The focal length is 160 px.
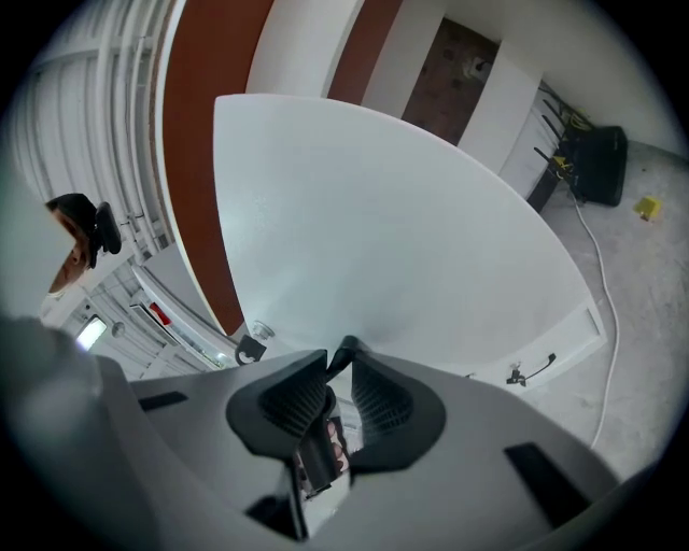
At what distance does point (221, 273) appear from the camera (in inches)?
7.24

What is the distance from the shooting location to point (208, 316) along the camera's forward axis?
47.8cm

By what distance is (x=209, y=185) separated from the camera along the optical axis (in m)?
0.115

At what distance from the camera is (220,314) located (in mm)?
210

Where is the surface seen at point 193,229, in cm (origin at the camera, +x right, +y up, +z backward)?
(-14.2, 4.0, -12.0)

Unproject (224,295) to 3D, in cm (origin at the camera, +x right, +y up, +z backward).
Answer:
(-17.1, -3.5, -20.5)

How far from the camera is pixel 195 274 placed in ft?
0.468

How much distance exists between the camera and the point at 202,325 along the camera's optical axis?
0.449 metres

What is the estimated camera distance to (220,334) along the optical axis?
456 mm

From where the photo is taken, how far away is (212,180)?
0.115 meters

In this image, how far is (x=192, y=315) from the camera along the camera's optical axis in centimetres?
45.4

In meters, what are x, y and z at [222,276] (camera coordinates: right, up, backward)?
(-0.158, -0.006, -0.187)
